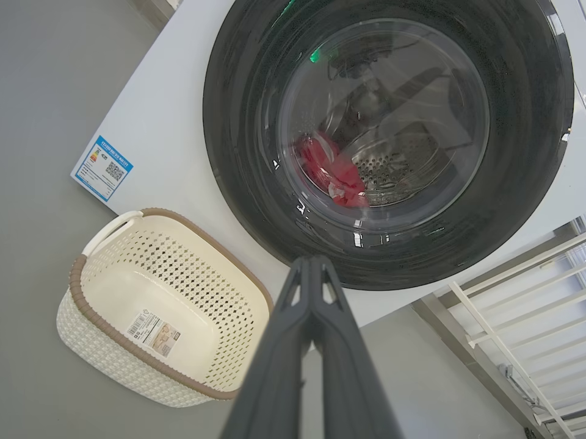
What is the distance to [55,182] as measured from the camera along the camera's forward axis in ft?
1.69

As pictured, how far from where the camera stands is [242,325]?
0.54m

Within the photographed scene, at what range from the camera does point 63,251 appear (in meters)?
0.47

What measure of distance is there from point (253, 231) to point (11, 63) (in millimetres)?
562

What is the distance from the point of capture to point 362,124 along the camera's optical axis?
0.43 metres

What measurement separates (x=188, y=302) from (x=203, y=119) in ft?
1.09

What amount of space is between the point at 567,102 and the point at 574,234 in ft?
3.50

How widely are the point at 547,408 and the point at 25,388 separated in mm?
1962

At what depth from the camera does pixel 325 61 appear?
37.9 centimetres

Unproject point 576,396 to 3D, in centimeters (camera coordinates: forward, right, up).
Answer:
(127.5, 137.8, -87.3)

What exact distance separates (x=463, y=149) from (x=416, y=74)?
12.2 centimetres

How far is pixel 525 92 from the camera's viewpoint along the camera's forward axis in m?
0.31

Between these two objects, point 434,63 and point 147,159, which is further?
point 147,159

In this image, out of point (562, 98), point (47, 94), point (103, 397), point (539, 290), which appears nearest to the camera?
point (562, 98)

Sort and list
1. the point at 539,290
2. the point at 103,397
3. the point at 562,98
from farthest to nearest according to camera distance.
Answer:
the point at 539,290, the point at 103,397, the point at 562,98

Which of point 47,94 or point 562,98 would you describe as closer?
point 562,98

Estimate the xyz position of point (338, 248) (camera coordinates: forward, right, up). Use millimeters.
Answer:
(463, 72, -46)

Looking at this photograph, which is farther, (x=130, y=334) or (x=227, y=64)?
(x=130, y=334)

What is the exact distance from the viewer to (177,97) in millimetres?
419

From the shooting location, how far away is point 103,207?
55.8cm

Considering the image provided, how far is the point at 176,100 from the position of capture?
1.385 feet

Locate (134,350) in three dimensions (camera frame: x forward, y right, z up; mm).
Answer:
(329, -168, -140)

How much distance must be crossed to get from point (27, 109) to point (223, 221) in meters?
0.41
